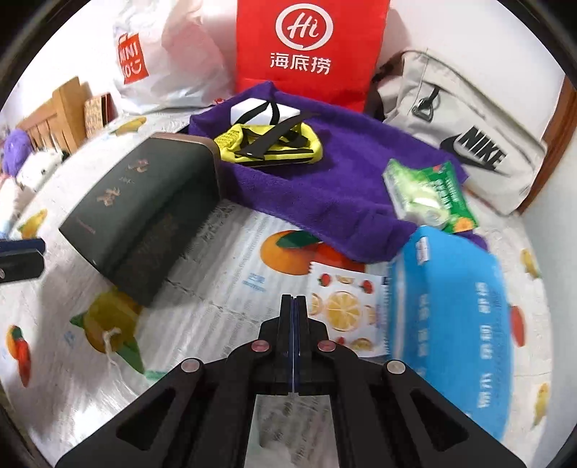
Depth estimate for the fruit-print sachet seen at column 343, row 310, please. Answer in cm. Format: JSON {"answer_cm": 15.0}
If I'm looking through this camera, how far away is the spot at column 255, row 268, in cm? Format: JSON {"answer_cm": 16.2}
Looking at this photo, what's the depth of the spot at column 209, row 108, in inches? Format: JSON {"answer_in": 12.4}
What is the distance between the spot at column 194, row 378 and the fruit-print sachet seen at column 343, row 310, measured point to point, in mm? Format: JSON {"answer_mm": 115}
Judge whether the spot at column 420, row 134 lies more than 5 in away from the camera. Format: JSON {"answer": true}
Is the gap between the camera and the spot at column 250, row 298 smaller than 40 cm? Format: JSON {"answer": true}
